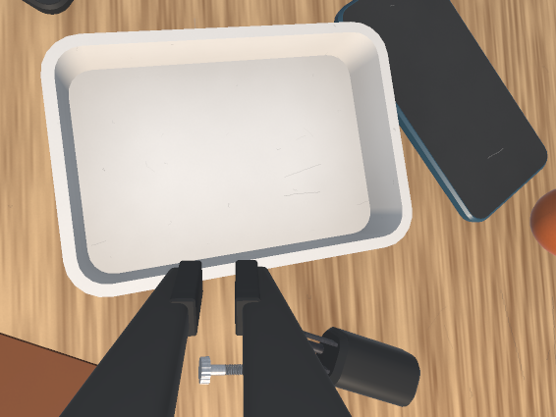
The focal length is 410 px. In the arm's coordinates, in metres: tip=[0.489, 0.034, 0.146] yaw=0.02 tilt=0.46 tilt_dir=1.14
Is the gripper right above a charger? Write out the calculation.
Charger: pixel (367, 366)
Going straight down, the gripper lands at: (189, 248)
Offset right in the image ≈ 0.081 m
Offset up in the image ≈ -0.055 m
Image right, in the arm's axes = (cos(yaw), sin(yaw)) = (cos(0.02), sin(0.02)) = (1.000, 0.020)
Image up, in the arm's axes = (-sin(yaw), cos(yaw)) = (-0.020, 1.000)
Move = offset right · image right + offset up · image up = 0.081 · (1.000, 0.020) + (-0.055) · (-0.020, 1.000) = (0.082, -0.053) m
Target = tip + move = (0.489, 0.034) + (0.082, -0.053) = (0.571, -0.019) m
Length of the move = √(0.082² + (-0.053)²) = 0.098 m
Lined up (within 0.02 m)? 0.098 ≥ 0.02, so no
